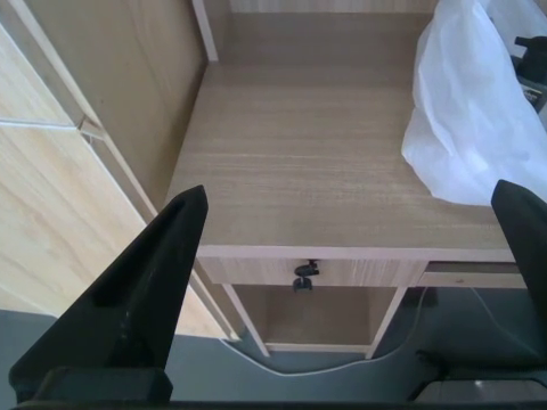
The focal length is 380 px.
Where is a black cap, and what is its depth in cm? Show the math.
Pixel: (543, 46)
Edges: (538, 37), (538, 81)
Apparent span = 81 - 37 = 44 px
Physical span ≈ 4.5 cm
Depth = focal length · physical span / apparent span = 380 · 4.5 / 44 = 38.9 cm
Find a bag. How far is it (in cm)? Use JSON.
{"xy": [479, 138], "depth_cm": 39.4}
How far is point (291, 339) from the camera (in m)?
0.94
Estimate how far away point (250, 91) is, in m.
0.55
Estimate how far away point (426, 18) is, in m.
0.66
